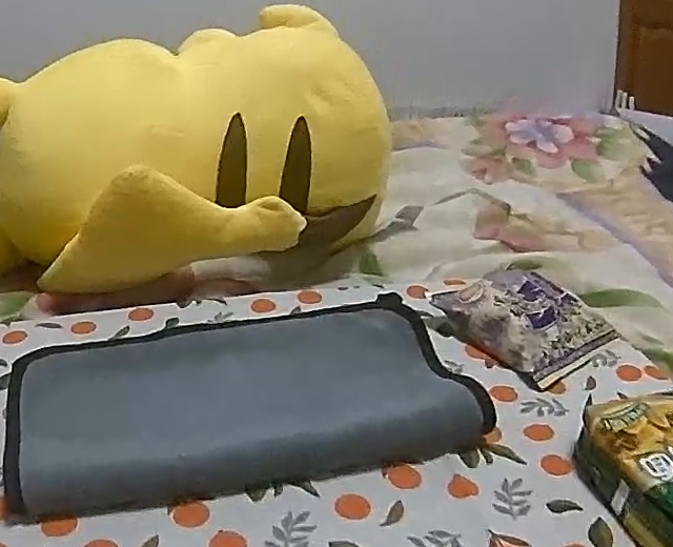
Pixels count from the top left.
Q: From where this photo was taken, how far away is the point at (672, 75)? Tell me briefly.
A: 70.0 inches.
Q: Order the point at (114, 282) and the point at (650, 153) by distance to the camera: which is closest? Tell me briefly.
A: It looks like the point at (114, 282) is nearer.
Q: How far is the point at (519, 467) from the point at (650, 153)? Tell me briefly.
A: Close to 31.2 inches.
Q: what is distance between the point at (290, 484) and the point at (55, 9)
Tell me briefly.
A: They're about 57.2 inches apart.
